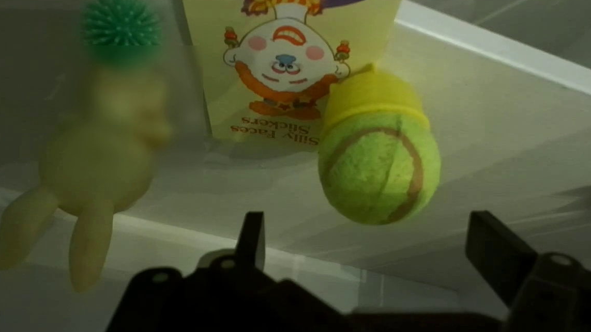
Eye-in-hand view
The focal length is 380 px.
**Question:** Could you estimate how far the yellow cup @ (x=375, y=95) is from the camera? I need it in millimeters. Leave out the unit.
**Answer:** 188

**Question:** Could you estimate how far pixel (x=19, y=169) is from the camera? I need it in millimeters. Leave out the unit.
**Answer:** 413

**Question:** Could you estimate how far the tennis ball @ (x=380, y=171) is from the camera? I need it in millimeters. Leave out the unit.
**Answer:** 165

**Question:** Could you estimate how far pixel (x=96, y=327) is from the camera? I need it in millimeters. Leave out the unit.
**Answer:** 468

